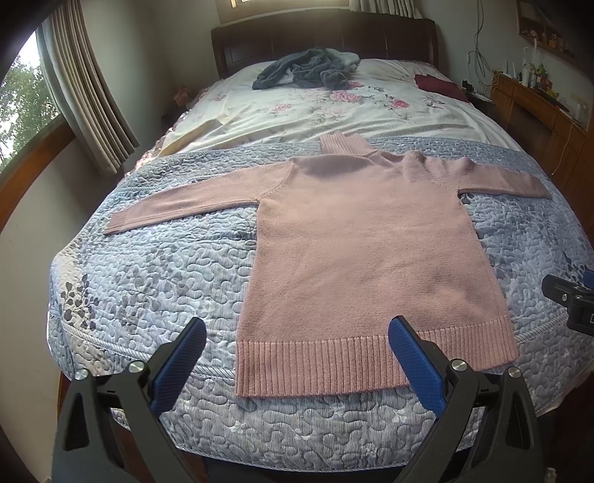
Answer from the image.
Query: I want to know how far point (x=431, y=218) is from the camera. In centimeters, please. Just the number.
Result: 39.3
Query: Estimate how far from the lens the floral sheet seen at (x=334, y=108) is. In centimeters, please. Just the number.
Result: 80.0
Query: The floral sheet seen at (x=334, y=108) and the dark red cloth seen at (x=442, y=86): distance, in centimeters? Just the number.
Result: 83.5
